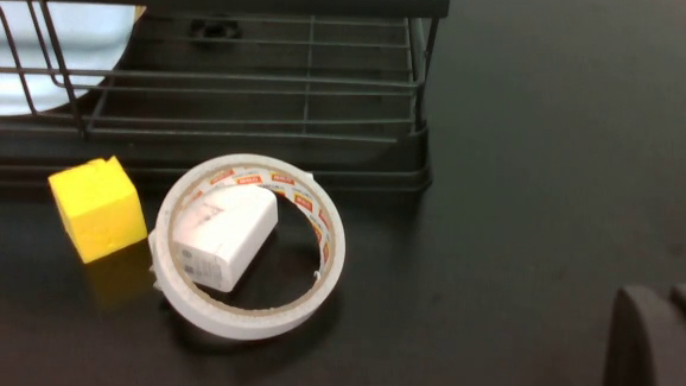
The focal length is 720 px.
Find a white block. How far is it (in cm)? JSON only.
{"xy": [222, 238], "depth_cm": 36.6}
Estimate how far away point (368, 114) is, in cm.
49.8
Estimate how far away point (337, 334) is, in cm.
36.5
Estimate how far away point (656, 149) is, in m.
0.500
